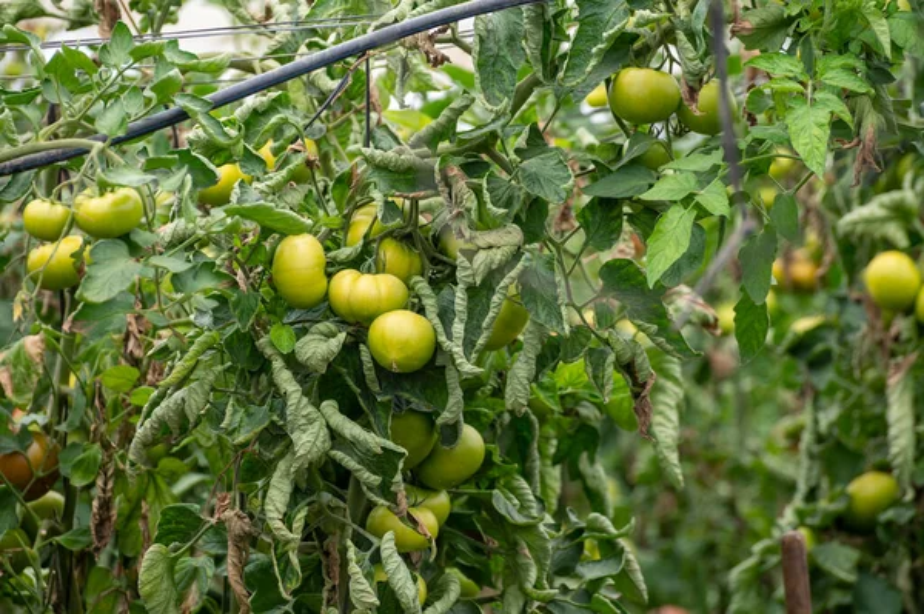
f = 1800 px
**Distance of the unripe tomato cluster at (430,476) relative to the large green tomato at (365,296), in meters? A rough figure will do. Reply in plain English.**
That's roughly 0.2 meters.

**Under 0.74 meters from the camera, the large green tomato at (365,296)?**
No

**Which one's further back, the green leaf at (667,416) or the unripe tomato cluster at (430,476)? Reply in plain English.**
The more distant is the green leaf.

